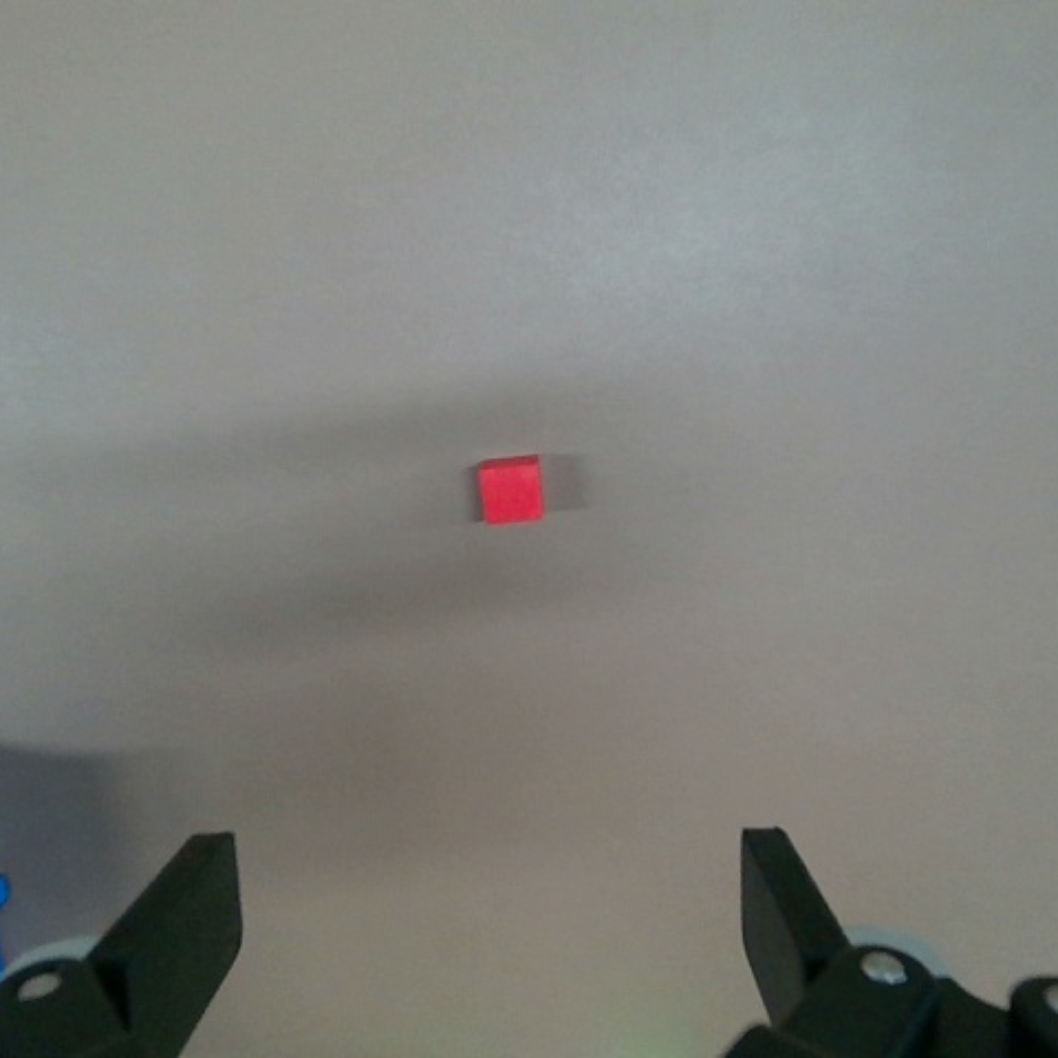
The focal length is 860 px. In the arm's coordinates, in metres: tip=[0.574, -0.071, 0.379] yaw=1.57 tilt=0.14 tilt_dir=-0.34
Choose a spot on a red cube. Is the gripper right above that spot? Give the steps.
Red cube: at (510, 483)
Where the gripper would land: (553, 473)
Offset right in the picture ≈ -0.026 m
Offset up in the picture ≈ -0.001 m
Picture right, in the arm's axes = (cos(yaw), sin(yaw)) = (cos(1.57), sin(1.57)) = (0.001, 1.000)
Picture up, in the arm's axes = (-sin(yaw), cos(yaw)) = (-1.000, 0.001)
Move = offset right × picture right + offset up × picture up = -0.026 × (0.001, 1.000) + (-0.001) × (-1.000, 0.001) = (0.001, -0.026) m
Goal = tip + move = (0.574, -0.071) + (0.001, -0.026) = (0.575, -0.097) m
Distance to move = √(0.001² + (-0.026)²) = 0.026 m
Lined up (within 0.02 m)? 0.026 ≥ 0.02, so no
